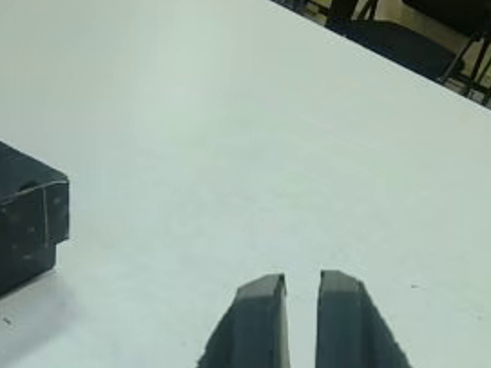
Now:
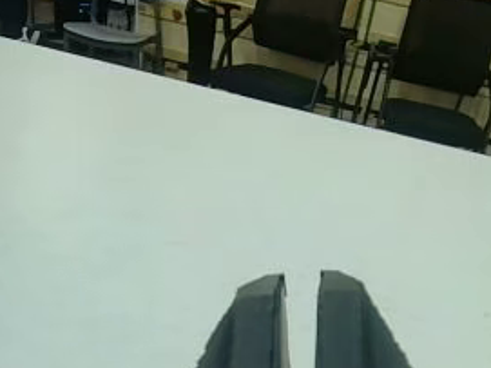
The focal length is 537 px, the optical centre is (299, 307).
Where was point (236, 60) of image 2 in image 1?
[378, 15]
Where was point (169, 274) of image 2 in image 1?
[258, 216]
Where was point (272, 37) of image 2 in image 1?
out of view
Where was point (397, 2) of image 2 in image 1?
out of view
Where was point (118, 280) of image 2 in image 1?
[210, 209]
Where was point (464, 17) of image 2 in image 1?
out of view
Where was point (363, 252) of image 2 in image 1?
[456, 243]
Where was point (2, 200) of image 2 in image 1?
[123, 106]
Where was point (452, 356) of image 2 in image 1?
out of view
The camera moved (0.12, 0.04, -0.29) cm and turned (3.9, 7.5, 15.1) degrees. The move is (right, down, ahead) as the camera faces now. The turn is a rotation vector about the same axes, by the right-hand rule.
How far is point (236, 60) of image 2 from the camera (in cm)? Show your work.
Match in image 1: (378, 15)
Lens distortion: small
With the camera's turn undone = (378, 15) rotated by (-3.9, -7.5, -15.1) degrees = (235, 60)
Shift in x = 235 - 236 = -1 px, too small to triangulate
Depth: about 346.8 cm
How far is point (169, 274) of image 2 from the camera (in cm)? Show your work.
Match in image 1: (258, 216)
Lens distortion: small
With the camera's turn undone = (258, 216) rotated by (-3.9, -7.5, -15.1) degrees = (170, 275)
Shift in x = 170 - 169 = 1 px, too small to triangulate
Depth: about 28.9 cm
